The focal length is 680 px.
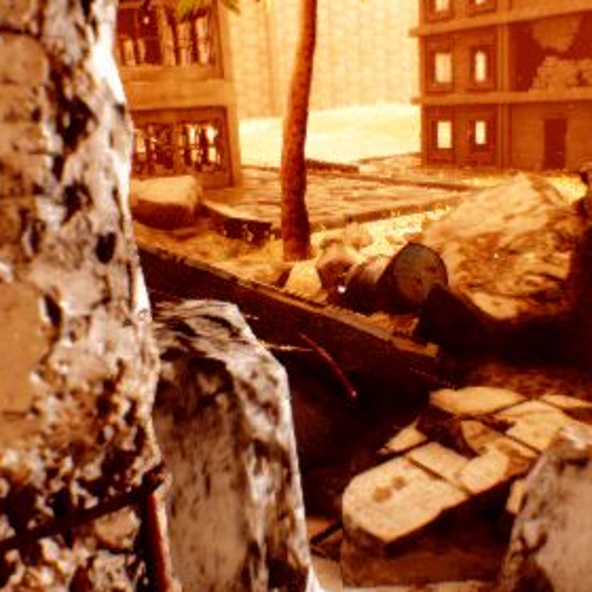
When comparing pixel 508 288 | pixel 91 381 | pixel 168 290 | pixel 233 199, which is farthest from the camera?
pixel 233 199

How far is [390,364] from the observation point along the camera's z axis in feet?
14.5

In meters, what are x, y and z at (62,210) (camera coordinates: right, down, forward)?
(-0.24, -0.09, 0.73)

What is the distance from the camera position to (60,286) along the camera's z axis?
0.74 meters

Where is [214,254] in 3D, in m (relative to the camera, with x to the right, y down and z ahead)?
(-1.50, -0.80, 12.96)

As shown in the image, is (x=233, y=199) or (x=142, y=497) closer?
(x=142, y=497)

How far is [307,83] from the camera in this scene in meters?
12.8

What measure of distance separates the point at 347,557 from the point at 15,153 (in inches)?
106

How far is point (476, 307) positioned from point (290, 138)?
789 centimetres

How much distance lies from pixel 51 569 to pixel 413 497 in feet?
8.69

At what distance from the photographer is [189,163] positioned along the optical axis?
895 inches

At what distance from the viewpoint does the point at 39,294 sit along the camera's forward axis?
0.72 meters

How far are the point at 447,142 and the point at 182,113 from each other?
2886 centimetres

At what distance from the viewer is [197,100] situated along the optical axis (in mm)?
19072

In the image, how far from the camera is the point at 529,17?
25157 mm

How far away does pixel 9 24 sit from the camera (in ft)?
2.15

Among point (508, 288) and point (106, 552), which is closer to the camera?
point (106, 552)

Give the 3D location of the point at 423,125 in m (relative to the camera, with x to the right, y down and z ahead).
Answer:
(6.17, -8.16, 31.65)

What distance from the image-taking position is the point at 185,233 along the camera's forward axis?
13.9 meters

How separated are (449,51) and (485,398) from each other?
1200 inches

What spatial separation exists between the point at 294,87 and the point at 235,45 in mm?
58640

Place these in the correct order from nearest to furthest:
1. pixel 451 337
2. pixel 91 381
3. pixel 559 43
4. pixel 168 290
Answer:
pixel 91 381, pixel 168 290, pixel 451 337, pixel 559 43
